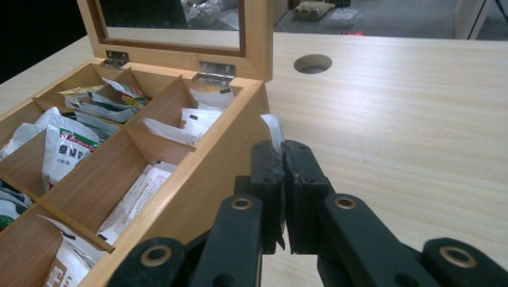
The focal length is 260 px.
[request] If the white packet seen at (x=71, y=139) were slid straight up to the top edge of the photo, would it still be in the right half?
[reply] no
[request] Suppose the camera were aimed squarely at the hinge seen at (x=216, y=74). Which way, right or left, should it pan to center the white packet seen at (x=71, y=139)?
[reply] left
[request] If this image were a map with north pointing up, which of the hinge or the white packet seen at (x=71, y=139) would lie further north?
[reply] the hinge
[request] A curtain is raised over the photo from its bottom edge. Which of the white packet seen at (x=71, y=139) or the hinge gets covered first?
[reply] the white packet
